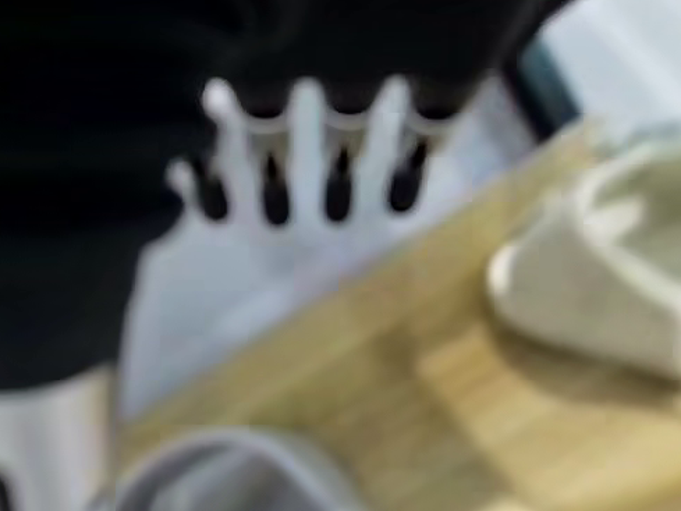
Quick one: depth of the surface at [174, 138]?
2.8 inches
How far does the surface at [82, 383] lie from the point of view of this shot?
3.9 inches
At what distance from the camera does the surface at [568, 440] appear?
8.9 inches
